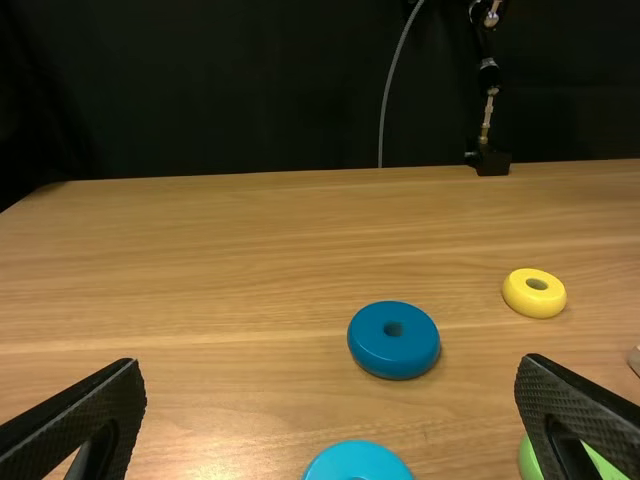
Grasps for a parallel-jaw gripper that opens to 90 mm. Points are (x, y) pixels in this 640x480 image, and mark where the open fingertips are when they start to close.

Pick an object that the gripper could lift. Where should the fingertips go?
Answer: [[489, 285], [578, 313]]

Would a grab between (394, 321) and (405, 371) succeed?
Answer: No

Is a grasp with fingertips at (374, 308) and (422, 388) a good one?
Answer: Yes

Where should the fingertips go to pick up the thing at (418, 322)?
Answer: [[334, 337], [452, 353]]

